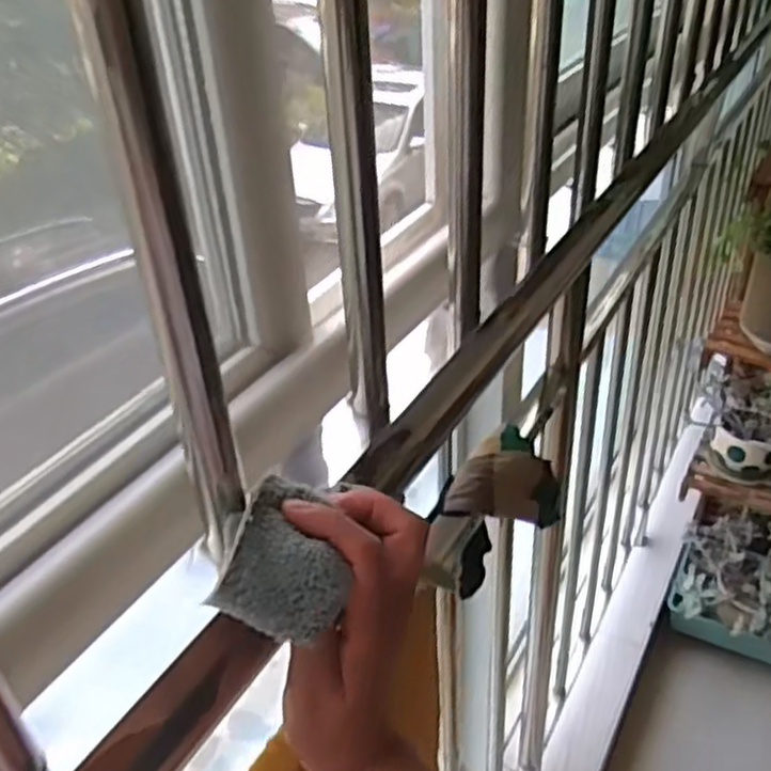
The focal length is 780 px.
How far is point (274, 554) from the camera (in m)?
0.336
